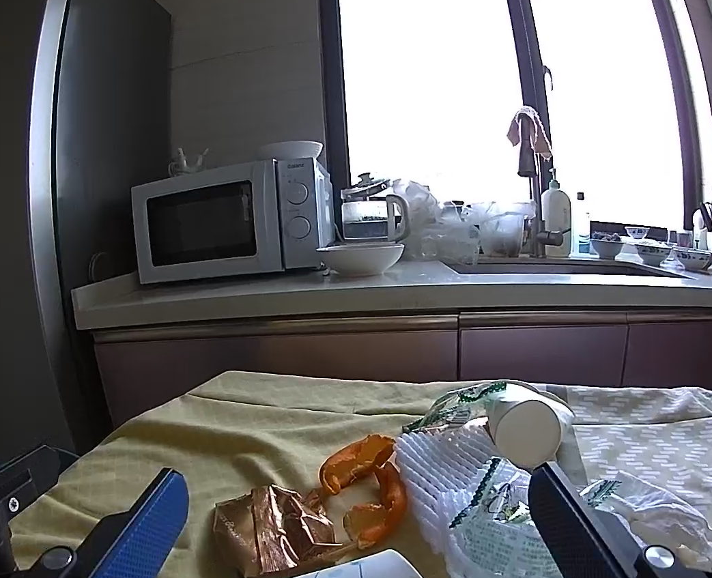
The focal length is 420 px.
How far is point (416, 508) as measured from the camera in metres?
0.230

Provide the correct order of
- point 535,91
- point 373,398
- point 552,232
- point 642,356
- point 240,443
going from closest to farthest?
1. point 240,443
2. point 373,398
3. point 642,356
4. point 552,232
5. point 535,91

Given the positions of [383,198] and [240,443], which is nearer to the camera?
[240,443]

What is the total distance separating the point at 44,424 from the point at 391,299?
2.494 feet

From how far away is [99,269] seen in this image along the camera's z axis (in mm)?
835

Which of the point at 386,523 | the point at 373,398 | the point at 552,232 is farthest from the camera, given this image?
the point at 552,232

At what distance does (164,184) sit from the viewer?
879 mm

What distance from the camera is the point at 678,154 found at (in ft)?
4.092

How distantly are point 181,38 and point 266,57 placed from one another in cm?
32.8

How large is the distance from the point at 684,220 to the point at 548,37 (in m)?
0.863

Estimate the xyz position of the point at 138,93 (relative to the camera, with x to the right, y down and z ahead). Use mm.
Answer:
(-607, -581, 988)

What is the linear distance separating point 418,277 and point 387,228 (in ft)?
1.367

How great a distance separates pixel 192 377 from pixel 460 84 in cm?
120.6

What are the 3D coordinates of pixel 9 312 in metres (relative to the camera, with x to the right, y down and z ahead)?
(-0.700, 0.014, 0.637)

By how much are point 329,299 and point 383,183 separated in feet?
1.870

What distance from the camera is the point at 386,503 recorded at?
0.791ft

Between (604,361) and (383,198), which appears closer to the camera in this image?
(604,361)

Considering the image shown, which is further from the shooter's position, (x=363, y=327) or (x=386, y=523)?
(x=363, y=327)

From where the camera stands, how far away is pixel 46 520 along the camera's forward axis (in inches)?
8.58

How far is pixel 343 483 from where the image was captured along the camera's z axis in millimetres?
277

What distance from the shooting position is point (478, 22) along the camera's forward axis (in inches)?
48.13

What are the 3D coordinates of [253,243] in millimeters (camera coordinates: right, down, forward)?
(-218, -102, 881)

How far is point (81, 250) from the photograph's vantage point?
2.538ft
